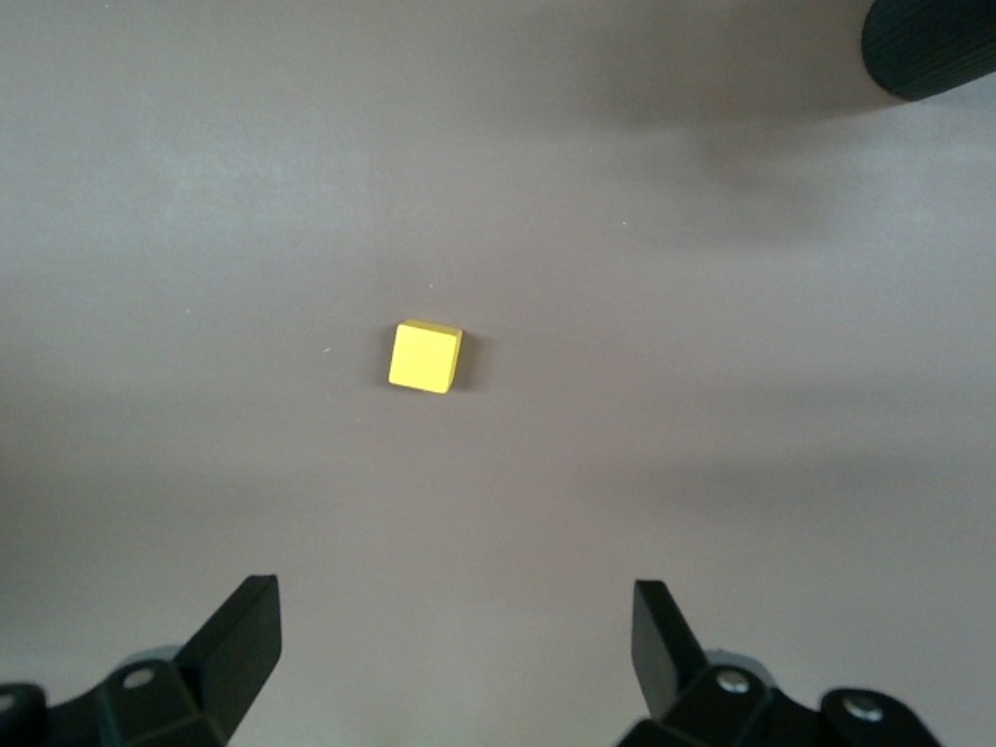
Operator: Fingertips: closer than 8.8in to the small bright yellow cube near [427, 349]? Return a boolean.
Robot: false
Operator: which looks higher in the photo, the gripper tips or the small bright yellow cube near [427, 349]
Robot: the small bright yellow cube near [427, 349]
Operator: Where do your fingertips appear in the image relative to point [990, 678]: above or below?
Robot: above
